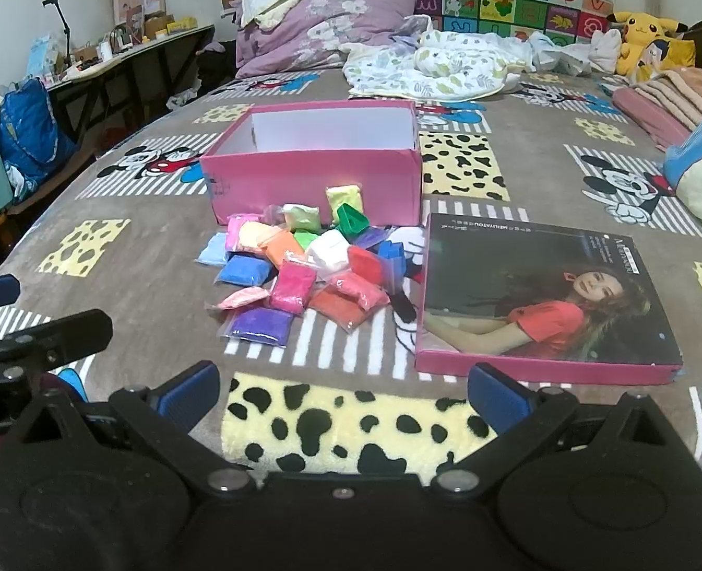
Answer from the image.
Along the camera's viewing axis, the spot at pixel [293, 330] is 385 mm out.
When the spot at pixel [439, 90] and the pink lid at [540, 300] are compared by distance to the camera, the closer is the pink lid at [540, 300].
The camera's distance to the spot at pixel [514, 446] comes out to 65 mm.
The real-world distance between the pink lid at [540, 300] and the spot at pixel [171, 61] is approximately 2323 mm.
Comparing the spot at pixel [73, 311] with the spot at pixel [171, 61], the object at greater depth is the spot at pixel [171, 61].
